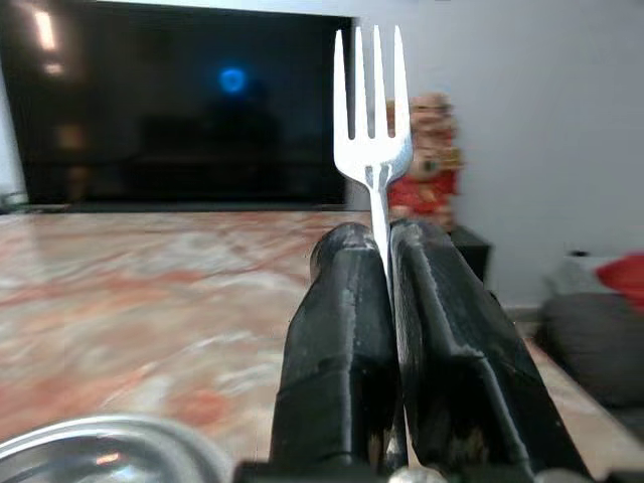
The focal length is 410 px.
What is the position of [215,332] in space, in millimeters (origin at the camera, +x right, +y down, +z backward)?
(-115, 103, -445)

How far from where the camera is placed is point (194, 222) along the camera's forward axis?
0.86 m

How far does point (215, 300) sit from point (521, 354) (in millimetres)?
484

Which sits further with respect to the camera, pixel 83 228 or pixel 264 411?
pixel 83 228

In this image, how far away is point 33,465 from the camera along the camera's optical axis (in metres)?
0.24

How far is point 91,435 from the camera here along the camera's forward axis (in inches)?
9.97

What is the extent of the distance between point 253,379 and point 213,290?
199 mm

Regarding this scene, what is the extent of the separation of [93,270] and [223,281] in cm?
20.5

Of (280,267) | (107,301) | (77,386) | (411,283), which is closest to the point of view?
(411,283)

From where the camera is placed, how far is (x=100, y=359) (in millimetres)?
393

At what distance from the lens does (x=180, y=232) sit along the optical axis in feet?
2.64

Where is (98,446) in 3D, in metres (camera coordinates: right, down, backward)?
(-0.138, 0.128, -0.249)

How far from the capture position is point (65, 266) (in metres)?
0.61

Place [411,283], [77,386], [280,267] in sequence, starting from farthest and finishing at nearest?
[280,267] → [77,386] → [411,283]

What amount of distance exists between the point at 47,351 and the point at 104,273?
7.94 inches

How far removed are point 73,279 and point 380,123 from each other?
1.919 feet

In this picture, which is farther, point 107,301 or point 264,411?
point 107,301

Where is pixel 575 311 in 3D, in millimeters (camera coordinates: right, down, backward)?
(563, 161, -886)

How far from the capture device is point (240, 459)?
289 millimetres

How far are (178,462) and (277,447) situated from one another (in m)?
0.21

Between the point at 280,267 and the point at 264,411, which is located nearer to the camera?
the point at 264,411

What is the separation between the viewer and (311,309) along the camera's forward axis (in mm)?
70

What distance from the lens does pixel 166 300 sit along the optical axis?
51.6 centimetres
